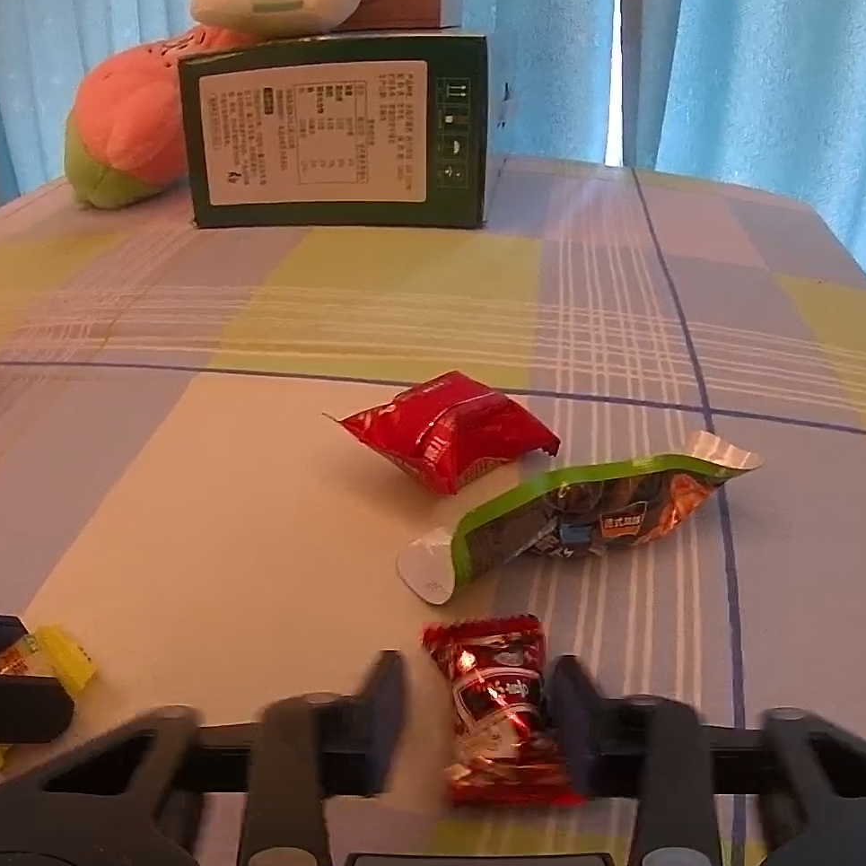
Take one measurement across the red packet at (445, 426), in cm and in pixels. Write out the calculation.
Actual span: about 3.6 cm
Edges: (428, 381), (467, 483)
Span in the image = sqrt((467 - 428)^2 + (483 - 381)^2) = 109 px
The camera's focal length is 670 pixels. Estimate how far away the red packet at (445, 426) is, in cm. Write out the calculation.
Distance = focal length * actual span / span in the image = 670 * 3.6 / 109 = 22.1 cm
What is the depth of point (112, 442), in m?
0.244
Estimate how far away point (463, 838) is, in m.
0.143
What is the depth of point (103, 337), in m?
0.306
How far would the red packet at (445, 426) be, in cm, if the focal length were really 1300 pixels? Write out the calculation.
Distance = focal length * actual span / span in the image = 1300 * 3.6 / 109 = 42.9 cm
